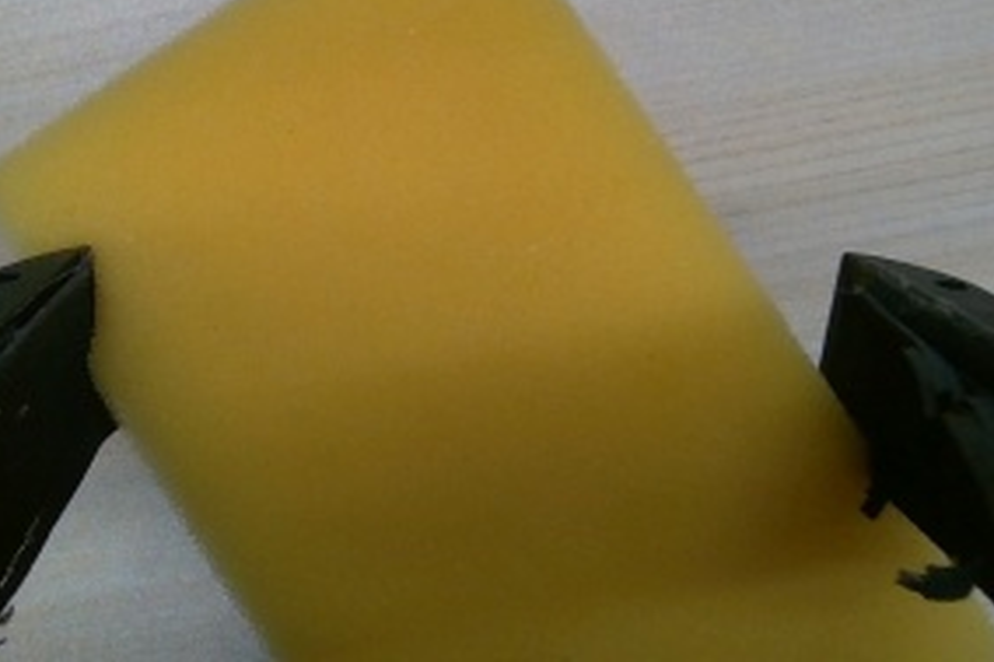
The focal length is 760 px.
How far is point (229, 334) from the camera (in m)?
0.10
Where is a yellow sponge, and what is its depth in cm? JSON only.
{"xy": [425, 295], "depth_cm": 9.5}
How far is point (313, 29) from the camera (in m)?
0.10
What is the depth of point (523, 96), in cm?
9.5
